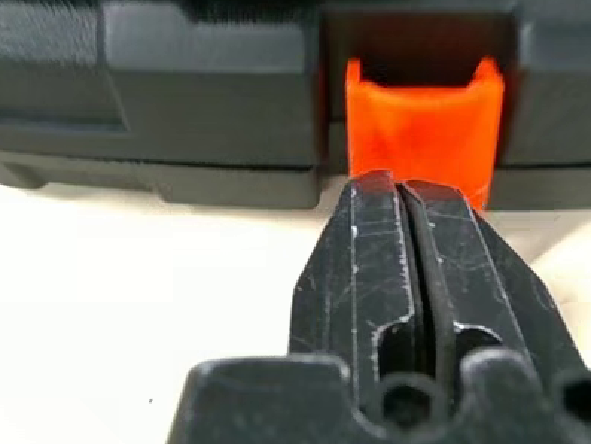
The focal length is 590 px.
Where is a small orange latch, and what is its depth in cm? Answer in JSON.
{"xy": [423, 131], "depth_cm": 9.7}
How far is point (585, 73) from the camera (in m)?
0.10
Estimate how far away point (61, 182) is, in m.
0.15
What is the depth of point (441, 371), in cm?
6.3
